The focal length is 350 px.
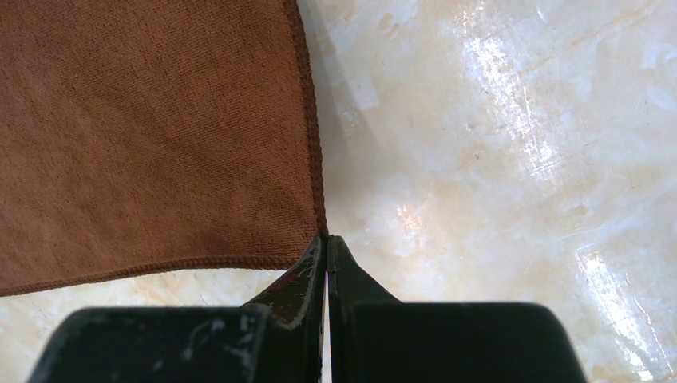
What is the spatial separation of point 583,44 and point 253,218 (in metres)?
0.168

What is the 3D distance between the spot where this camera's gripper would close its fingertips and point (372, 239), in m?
0.043

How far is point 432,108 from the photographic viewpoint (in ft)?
0.509

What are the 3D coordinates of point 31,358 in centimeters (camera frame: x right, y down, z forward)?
(-25.7, 13.8, 28.6)

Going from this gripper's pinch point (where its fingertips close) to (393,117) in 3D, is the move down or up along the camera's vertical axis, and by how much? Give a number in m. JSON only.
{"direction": "up", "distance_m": 0.056}

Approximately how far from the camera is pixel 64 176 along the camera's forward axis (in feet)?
0.661

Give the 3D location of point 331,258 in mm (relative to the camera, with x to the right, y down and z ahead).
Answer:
(-2, 21, 111)

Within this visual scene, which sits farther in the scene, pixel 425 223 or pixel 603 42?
pixel 425 223

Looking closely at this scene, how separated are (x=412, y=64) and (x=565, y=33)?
0.198ft

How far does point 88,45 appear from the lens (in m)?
0.169

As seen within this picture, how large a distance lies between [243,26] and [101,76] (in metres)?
0.083

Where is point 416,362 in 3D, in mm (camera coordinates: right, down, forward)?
(7, 15, 30)

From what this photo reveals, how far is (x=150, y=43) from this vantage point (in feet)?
0.536

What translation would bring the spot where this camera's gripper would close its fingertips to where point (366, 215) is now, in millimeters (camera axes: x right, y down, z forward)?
(19, -9, 32)

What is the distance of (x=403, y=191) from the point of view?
17.2 centimetres

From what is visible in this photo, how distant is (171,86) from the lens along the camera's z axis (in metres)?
0.170

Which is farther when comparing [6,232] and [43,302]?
[43,302]

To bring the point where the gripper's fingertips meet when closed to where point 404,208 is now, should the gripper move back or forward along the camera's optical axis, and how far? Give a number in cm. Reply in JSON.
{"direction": "forward", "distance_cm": 2.7}

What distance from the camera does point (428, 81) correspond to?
0.495 feet

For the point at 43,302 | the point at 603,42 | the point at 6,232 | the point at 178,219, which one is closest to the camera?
the point at 603,42

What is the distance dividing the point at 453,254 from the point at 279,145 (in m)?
0.106

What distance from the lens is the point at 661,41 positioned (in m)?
0.131

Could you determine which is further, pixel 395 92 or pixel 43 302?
pixel 43 302

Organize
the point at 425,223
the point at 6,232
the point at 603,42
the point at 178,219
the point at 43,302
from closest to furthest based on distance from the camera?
1. the point at 603,42
2. the point at 425,223
3. the point at 178,219
4. the point at 6,232
5. the point at 43,302

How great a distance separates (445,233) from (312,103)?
3.67 inches

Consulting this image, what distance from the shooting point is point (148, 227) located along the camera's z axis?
205 millimetres

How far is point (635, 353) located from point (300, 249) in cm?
19.0
